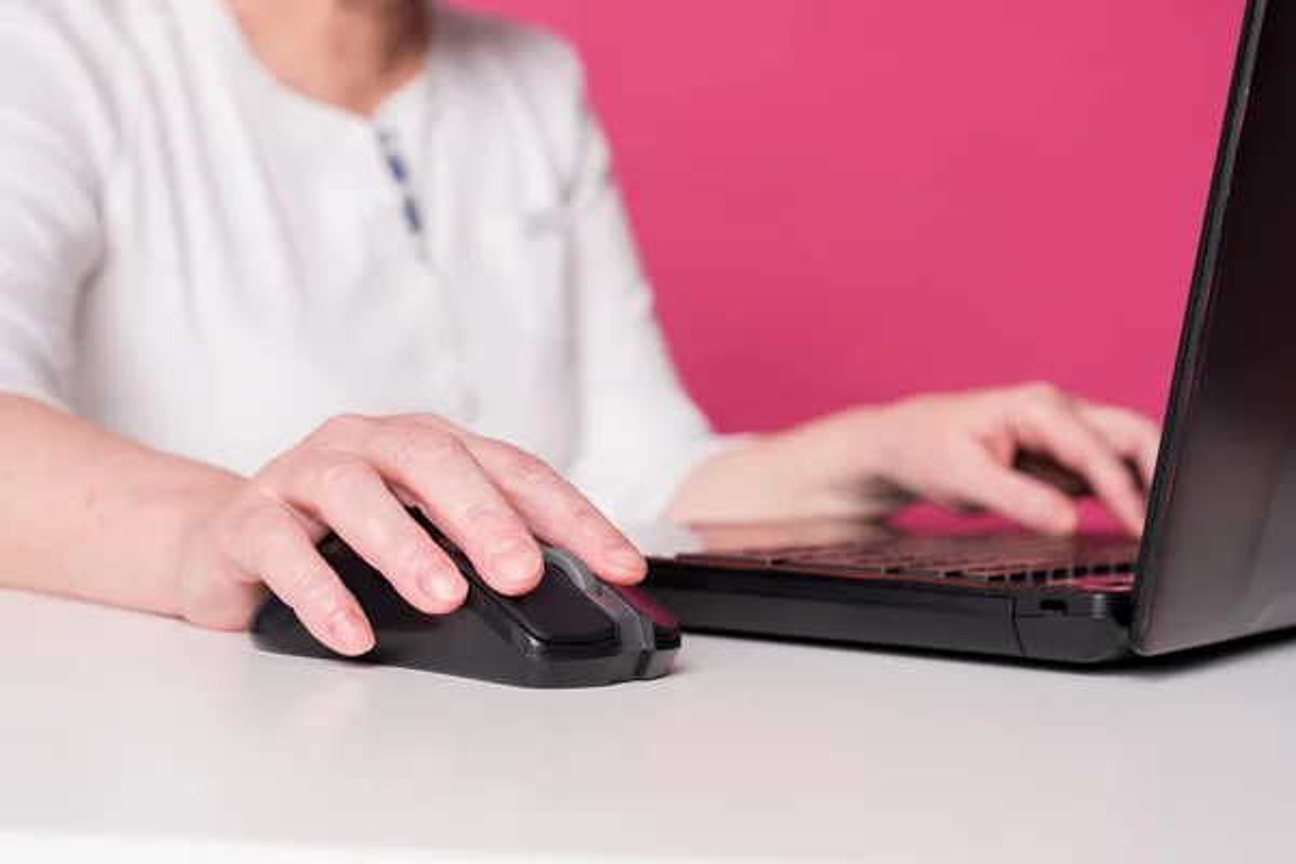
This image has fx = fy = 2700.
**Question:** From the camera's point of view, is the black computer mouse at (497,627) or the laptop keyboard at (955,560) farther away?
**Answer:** laptop keyboard

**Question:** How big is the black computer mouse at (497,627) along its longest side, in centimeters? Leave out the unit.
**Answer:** 11.4

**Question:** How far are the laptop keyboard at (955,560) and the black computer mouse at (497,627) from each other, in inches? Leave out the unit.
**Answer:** 7.0

